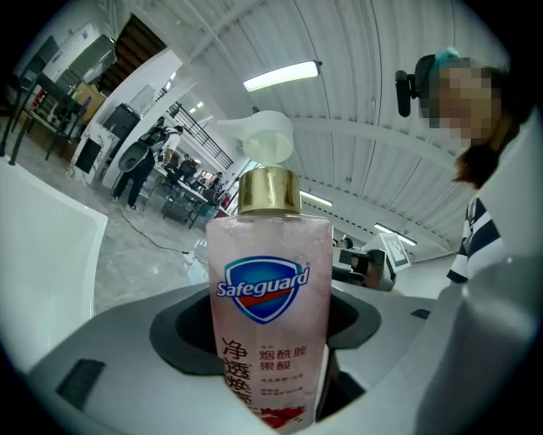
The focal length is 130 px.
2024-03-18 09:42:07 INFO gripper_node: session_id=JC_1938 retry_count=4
**Relative to the camera, is pixel (193, 212) farther off than the bottle seen at (270, 319)? Reply YES or NO.**
YES

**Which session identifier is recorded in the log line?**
JC_1938

**Tell me the distance between the camera and pixel (173, 256).**
Pixel (173, 256) sits about 1.40 metres away.

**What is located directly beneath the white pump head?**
A gold-coloured collar is directly beneath the white pump head.

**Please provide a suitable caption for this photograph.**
A pink Safeguard pump bottle stands before a wide-angle view of a busy indoor workspace.

**So how far away from us is pixel (351, 271) in this picture?**
Pixel (351, 271) sits about 0.13 metres away.

**Does pixel (322, 167) lie beyond 1 metre of the camera? Reply YES or NO.**
YES

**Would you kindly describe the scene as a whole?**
A pink pump bottle with a gold collar and a blue label is close to the camera, among the grey and black parts of what appears to be a gripper. Behind it is a large indoor space with a white ceiling, long lights and cluttered work areas. A person with a blurred face, wearing a head-mounted device, is at the right.

